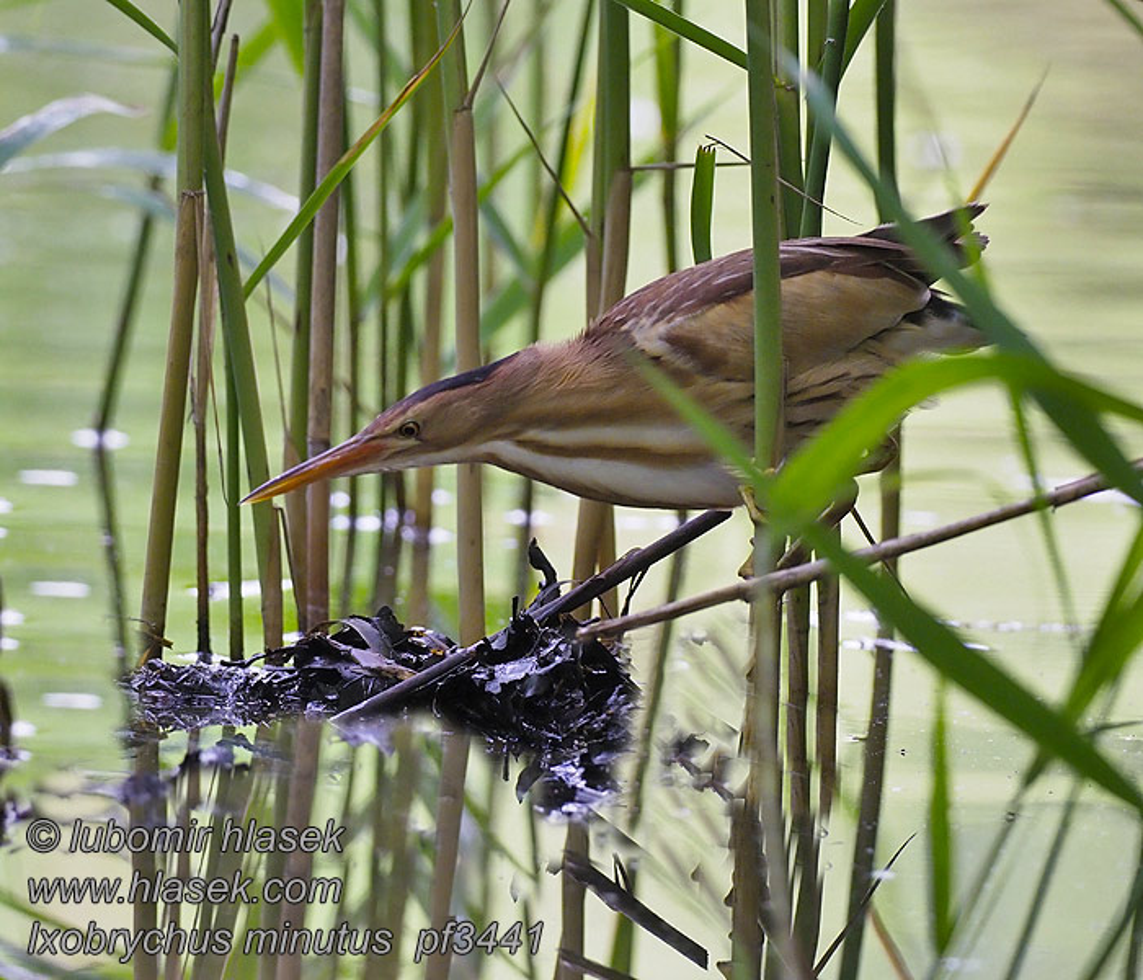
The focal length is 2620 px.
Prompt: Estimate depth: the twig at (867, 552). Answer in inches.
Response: 38.0 inches

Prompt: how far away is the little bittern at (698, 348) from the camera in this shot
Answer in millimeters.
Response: 1171 millimeters

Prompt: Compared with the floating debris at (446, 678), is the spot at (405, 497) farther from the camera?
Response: yes

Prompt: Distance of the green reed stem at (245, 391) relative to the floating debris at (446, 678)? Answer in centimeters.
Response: 16.2 centimeters

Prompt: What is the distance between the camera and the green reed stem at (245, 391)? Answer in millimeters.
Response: 1209 millimeters

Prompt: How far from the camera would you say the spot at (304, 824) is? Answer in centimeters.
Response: 106.8 centimeters

